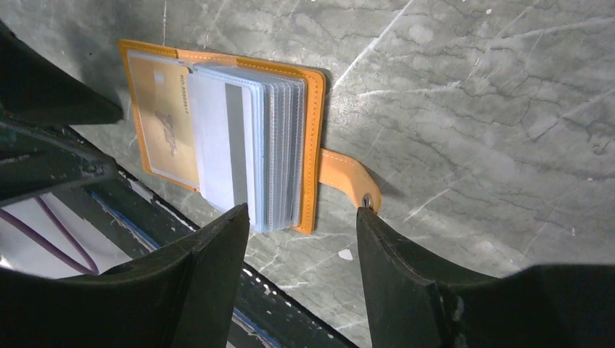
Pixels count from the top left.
[request] Give me the range from the camera to point column 556, row 56. Report lengths in centimetres. Roughly is fine. Return JSON.
[reply] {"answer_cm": 11}
[request] Say the depth of point column 311, row 156. Report lengths in centimetres. Roughly is fine. Return JSON.
[reply] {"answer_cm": 18}
[request] Next, the distance between point column 311, row 156 and point column 415, row 88. Report lengths in centimetres. Roughly is fine. Return JSON.
[reply] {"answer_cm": 7}
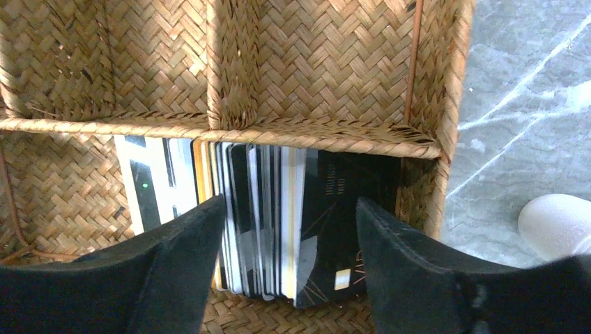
[request] Give me the range from the camera to point column 179, row 312. Report lengths in centimetres. Roughly is fine. Return JSON.
[reply] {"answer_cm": 9}
[request] Say the depth of point column 550, row 195. Report lengths in centimetres. Roughly is fine. Return JSON.
[reply] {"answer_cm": 15}
[request] Next, the distance between point column 410, row 162 and point column 449, row 219. Report lengths in centimetres. Roughly is fine. Return JSON.
[reply] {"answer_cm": 6}
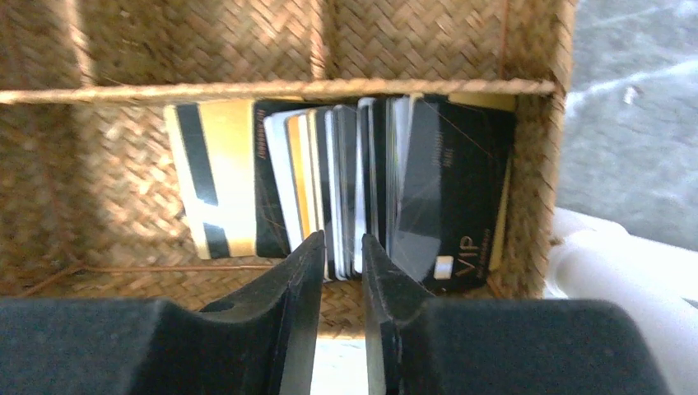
[request] Give me the range from the camera to point column 526, row 81. Report lengths in centimetres. Roughly is fine. Return JSON.
[reply] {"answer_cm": 13}
[request] Say the depth of point column 200, row 163. Report lengths in centimetres. Roughly is fine. Return JSON.
[reply] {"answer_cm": 19}
[request] Next, the distance between point column 225, row 113 and point column 526, row 81. Report lengths in centimetres. Roughly is fine. Return JSON.
[reply] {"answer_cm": 14}
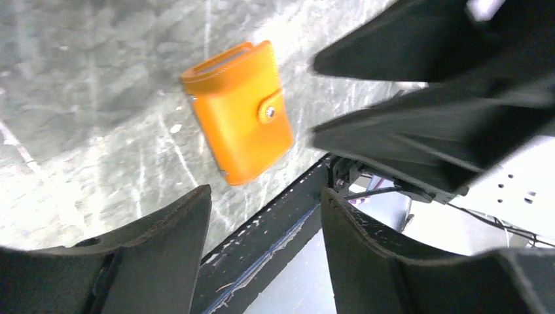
[request] Give me the range from the camera to point column 404, row 177. Report lengths in centimetres. Roughly is fine. Return JSON.
[reply] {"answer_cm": 15}
[request] Say the depth of point column 203, row 217. Report lengths in centimetres. Roughly is fine. Return JSON.
[reply] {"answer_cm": 14}
[request] Next, the distance between point column 203, row 217 and point column 54, row 135. Report lengths in centimetres. Roughly is fine. Return JSON.
[reply] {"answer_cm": 10}
